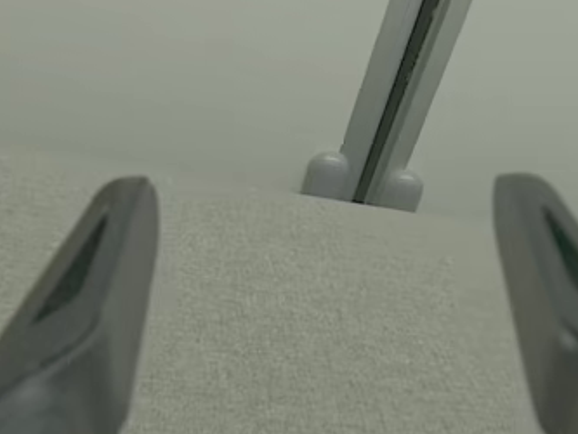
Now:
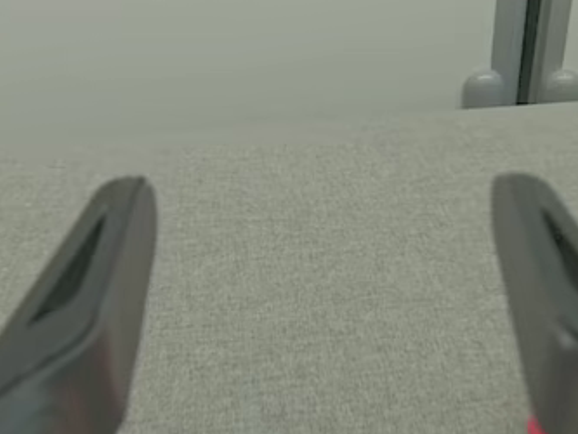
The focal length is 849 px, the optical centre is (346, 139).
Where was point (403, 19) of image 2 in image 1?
[267, 82]
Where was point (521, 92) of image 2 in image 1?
[362, 184]
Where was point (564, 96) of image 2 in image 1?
[401, 200]
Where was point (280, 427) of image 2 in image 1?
out of view
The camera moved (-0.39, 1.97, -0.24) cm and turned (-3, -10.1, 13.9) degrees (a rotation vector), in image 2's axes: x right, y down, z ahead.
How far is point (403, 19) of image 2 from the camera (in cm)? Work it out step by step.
In image 1: (267, 82)
Lens distortion: small
Without the rotation = (267, 82) rotated by (3, 10.1, -13.9) degrees = (399, 40)
Shift in y = 40 - 19 = 21 px
Pixels from centre = 40 - 139 = -99 px
Depth = (focal length * move down - pixels from centre * move ahead) / shift = (849 * 1.97 - (-99) * (-0.24)) / 21 = (1672.53 - 23.76) / 21 = 1648.77 / 21 = 78.5 cm
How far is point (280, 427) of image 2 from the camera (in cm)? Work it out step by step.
In image 1: out of view, so can't triangulate
Depth ~ 26.3 cm
